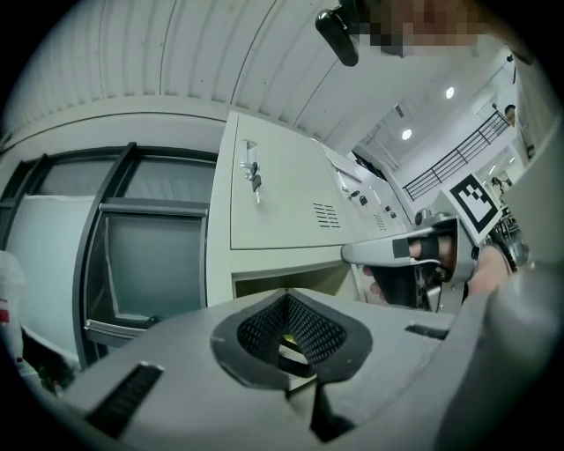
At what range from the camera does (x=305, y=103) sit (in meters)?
1.10

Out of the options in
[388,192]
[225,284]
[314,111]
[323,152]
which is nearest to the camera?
[225,284]

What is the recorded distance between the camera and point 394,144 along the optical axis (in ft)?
12.51

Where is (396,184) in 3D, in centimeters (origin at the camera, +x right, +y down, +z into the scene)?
(453.8, -157.7, 423.7)

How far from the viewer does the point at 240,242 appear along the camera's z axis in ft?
0.59

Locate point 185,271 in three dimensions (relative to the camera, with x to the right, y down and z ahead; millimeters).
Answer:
(-601, 298, 697)

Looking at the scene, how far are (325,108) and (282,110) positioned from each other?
487mm

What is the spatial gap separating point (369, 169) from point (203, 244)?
5556 millimetres

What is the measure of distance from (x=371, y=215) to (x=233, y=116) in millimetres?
551

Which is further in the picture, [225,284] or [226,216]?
[226,216]

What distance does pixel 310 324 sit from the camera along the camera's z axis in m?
0.08

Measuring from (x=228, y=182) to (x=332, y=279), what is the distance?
339mm

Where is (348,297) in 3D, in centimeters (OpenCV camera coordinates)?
(15.8, 17.5, 27.4)

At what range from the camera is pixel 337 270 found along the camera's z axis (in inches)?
12.67

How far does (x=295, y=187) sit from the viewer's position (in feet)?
0.94

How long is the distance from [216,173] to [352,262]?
247mm

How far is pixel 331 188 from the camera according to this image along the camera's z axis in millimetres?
355

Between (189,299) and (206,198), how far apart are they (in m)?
0.80

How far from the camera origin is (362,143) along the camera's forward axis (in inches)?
146.16

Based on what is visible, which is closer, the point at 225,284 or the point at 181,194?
the point at 225,284

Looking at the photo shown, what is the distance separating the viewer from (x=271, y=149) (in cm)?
31.6

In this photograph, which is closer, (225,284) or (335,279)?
(225,284)

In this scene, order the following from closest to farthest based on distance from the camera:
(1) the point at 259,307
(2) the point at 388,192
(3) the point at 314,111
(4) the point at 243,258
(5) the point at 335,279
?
(1) the point at 259,307 < (4) the point at 243,258 < (5) the point at 335,279 < (2) the point at 388,192 < (3) the point at 314,111
